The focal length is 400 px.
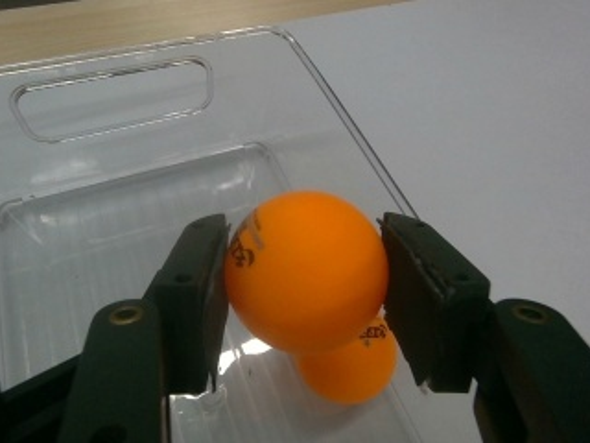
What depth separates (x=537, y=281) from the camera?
0.747 feet

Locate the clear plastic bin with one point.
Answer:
[106,119]

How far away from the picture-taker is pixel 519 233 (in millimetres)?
243

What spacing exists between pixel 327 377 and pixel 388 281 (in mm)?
76

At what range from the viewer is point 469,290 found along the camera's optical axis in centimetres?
6.9

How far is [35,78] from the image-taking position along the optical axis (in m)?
0.151

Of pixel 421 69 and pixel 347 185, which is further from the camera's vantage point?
pixel 421 69

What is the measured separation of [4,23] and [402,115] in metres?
0.316

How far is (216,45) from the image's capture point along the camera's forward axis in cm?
17.4

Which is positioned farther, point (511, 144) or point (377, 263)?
point (511, 144)

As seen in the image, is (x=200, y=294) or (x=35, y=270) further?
(x=35, y=270)

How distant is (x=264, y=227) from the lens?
78mm

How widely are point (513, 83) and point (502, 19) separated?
0.087 m

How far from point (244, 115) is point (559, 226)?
0.204 meters

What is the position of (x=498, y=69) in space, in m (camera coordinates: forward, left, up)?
(0.324, -0.159, 0.119)

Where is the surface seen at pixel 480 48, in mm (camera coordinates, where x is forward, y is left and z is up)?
(335, -150, 140)

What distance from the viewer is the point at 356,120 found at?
270 mm

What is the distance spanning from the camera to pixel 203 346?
7.2 cm
